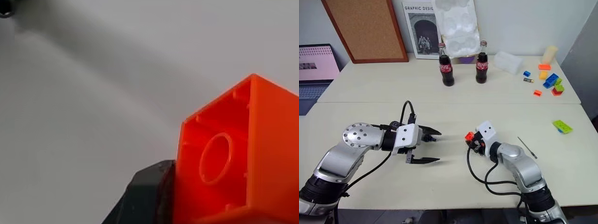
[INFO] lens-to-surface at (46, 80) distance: 16.7 centimetres
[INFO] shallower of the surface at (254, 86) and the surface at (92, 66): the surface at (254, 86)
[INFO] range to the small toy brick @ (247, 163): 8.0 centimetres
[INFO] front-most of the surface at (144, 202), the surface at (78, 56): the surface at (144, 202)
